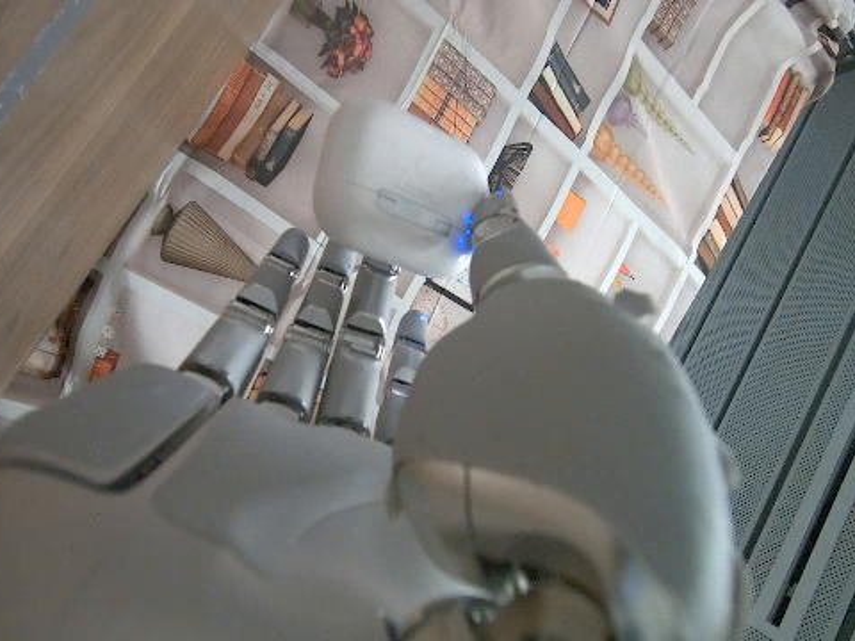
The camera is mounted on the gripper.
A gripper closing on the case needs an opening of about 2.0 inches.
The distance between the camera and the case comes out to 4.8 inches.
